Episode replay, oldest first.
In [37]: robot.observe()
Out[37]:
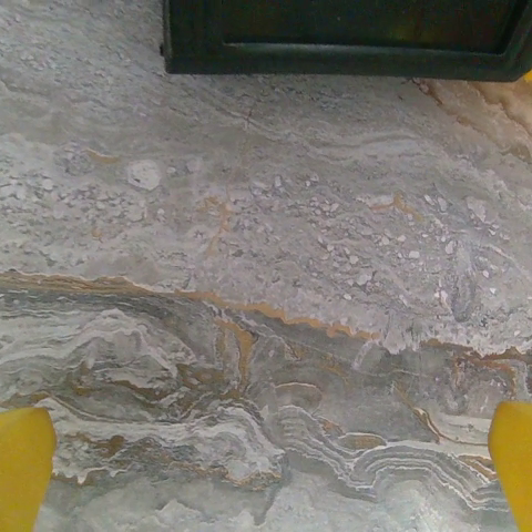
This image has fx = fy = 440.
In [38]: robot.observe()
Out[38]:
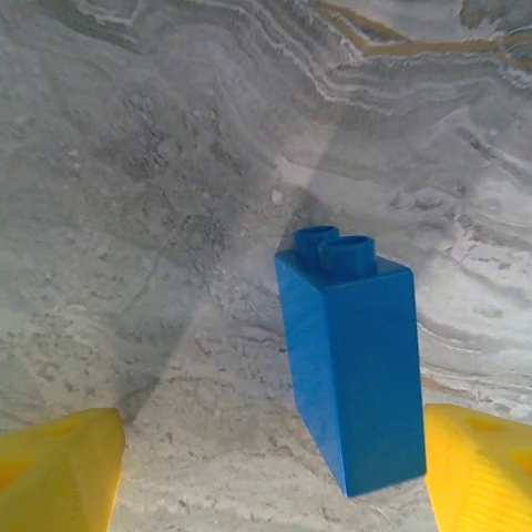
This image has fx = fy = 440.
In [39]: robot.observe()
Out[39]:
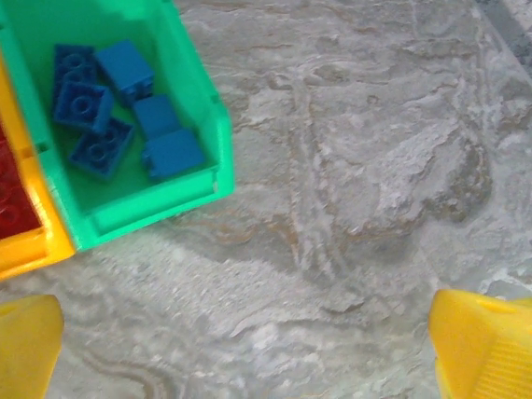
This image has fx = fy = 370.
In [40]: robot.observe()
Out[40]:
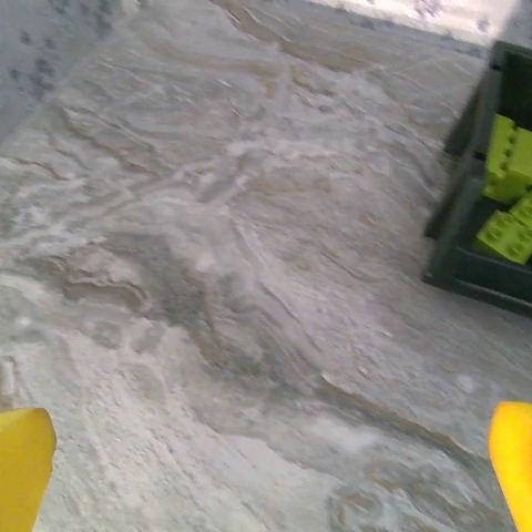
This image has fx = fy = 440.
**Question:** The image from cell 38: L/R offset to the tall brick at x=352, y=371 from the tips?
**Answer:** right 0.013m

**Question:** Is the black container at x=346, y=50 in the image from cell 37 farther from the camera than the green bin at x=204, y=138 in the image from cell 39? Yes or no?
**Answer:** no

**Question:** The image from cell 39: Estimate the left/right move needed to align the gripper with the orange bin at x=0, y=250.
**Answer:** left 0.146m

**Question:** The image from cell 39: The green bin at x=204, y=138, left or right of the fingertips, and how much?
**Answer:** left 0.029m

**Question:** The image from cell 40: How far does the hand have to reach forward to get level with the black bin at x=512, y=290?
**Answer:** 0.151m

